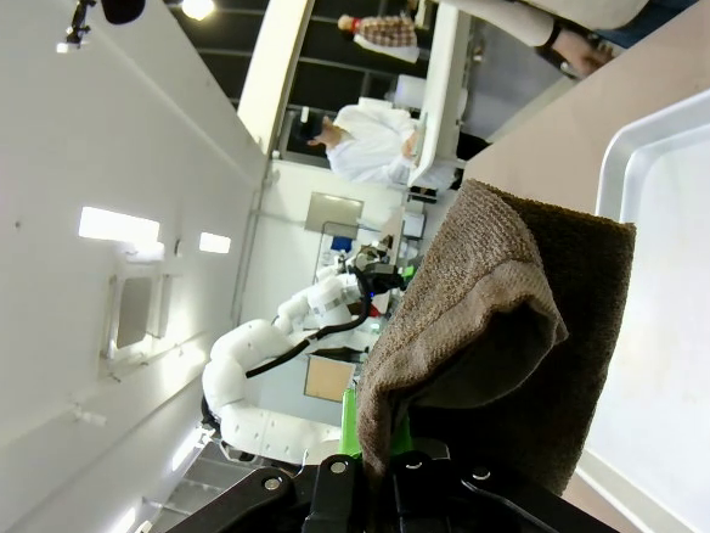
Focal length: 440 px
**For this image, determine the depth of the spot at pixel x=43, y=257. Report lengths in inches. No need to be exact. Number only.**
74

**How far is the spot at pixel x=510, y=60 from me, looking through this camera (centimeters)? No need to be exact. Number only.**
336

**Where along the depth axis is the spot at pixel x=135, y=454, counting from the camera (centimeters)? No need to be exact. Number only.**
315

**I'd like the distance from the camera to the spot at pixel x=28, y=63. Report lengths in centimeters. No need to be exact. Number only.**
144

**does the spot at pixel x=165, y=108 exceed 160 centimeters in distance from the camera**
Yes.

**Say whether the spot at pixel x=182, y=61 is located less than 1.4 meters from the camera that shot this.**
No.

